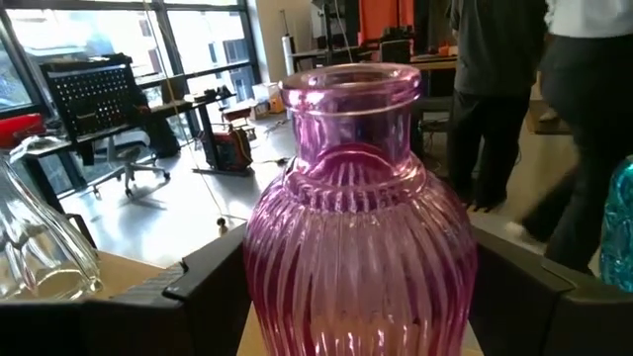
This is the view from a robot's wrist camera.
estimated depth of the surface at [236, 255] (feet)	0.3
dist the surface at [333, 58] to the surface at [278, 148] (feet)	3.8
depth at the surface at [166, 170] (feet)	11.2
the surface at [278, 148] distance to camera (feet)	12.0
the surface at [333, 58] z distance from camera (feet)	10.2
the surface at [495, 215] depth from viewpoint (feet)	6.5
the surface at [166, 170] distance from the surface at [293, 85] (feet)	12.3
